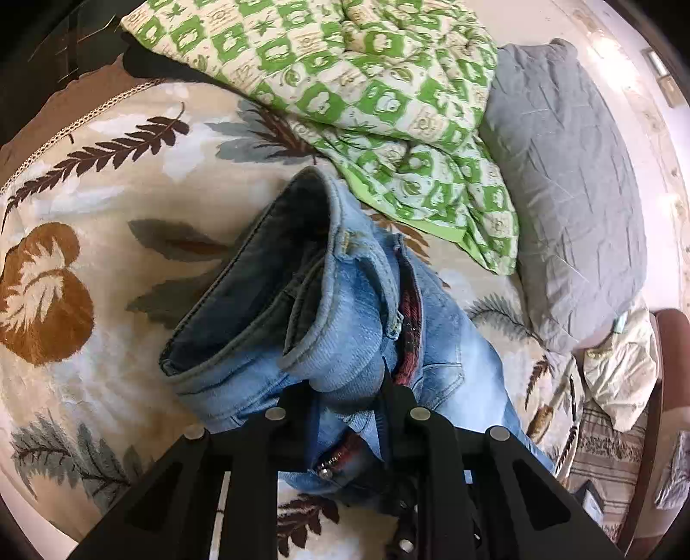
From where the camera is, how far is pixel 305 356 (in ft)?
0.265

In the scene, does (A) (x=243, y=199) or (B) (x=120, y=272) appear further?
(A) (x=243, y=199)

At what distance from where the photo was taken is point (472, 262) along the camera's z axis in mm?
350

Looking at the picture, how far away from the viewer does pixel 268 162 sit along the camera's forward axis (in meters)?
0.223

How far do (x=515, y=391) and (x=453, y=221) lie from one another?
0.920ft

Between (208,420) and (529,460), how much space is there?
6.02 inches

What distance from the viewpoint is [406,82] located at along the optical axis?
19.3 cm

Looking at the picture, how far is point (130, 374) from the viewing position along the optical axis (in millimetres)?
127

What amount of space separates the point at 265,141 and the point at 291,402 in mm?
245

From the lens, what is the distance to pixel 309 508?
0.162 m

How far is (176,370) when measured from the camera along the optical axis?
12.8 cm

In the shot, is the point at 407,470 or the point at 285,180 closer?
the point at 407,470

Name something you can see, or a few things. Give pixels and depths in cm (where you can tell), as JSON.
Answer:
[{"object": "crumpled pale cloth", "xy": [621, 371]}, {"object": "leaf-print bedspread", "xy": [86, 223]}, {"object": "grey pillow", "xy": [569, 194]}, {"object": "green-and-white checked quilt", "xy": [366, 86], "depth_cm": 19.4}]

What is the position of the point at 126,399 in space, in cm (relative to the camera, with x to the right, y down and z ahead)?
(-14.3, 6.8, 12.0)

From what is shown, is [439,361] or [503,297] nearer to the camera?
[439,361]

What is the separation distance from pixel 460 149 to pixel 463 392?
279 millimetres

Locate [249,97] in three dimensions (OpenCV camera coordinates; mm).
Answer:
(-105, -222, 219)

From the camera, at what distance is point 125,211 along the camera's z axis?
0.485 feet
